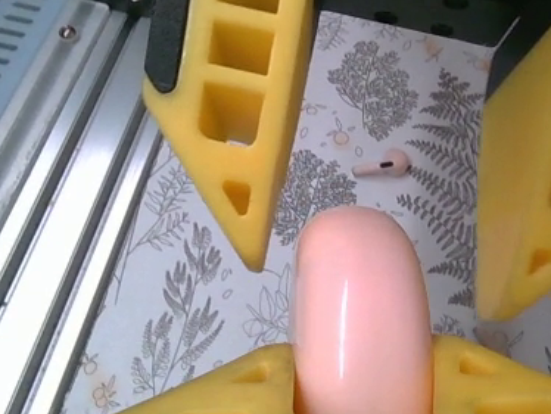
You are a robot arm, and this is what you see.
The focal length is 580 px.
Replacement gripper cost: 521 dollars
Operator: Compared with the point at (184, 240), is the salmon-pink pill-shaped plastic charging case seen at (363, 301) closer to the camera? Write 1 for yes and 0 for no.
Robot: 1
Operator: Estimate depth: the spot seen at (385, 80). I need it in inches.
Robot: 14.3 inches.
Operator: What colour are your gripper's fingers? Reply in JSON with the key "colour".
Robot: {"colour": "yellow"}
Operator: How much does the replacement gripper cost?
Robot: 521 dollars
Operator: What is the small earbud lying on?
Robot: The earbud is lying on the surface covering printed with plants.
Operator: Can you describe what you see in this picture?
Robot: Yellow gripper fingers surround a smooth, rounded pink object, with a small pink earbud beyond it on a pale covering printed with grey plants and a metal rail to the left.
